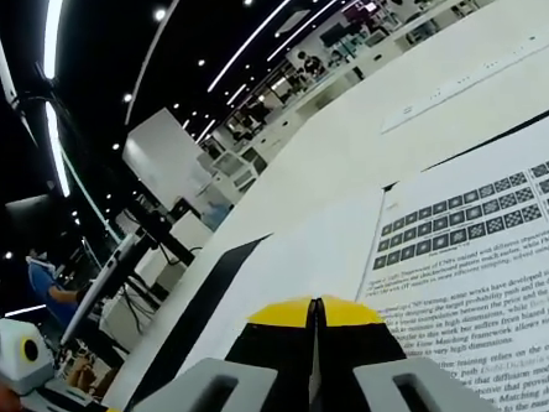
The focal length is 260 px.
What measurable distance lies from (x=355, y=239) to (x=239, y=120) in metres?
5.270

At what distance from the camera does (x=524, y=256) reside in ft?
0.208

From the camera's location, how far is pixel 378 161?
248 mm

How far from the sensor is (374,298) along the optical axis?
118mm

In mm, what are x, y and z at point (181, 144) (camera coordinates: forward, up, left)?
(4524, 1100, 1748)

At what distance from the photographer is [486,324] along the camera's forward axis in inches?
2.43

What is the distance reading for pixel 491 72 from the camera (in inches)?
7.18

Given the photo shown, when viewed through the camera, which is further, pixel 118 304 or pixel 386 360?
pixel 118 304

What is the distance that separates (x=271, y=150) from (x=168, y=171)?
2.313 m

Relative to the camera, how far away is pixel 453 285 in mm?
86

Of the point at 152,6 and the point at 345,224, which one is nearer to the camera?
the point at 345,224

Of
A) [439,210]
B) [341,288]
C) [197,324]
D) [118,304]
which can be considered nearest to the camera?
[439,210]

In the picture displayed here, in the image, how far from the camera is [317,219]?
24.4 cm

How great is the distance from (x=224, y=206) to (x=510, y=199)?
4160 millimetres

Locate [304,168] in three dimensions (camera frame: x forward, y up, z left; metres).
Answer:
(0.448, 0.064, -0.052)

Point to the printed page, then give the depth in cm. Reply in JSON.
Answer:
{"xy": [524, 293], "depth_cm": 5.5}

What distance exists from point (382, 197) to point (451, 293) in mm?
107

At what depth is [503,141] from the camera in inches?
4.32
